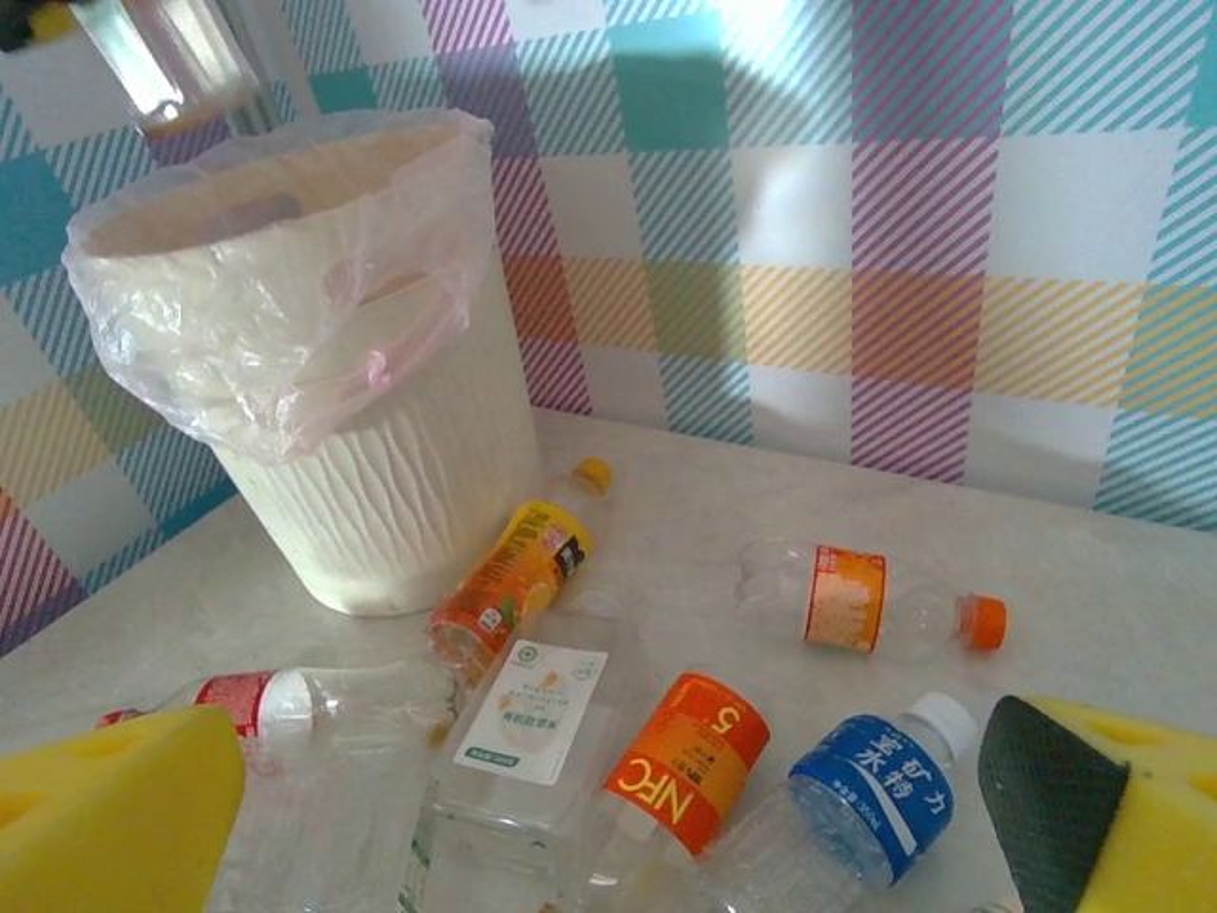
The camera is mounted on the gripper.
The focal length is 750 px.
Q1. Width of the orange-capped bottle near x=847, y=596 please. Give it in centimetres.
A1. Probably around 6.0 centimetres.

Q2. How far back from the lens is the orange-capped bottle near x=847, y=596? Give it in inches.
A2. Depth: 17.3 inches.

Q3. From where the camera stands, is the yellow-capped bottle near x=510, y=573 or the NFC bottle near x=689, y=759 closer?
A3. The NFC bottle is the nearer one.

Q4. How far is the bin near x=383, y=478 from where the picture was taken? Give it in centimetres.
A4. The camera is 48.9 centimetres from the bin near x=383, y=478.

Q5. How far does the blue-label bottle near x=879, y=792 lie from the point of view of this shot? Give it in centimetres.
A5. I'd estimate 32.8 centimetres.

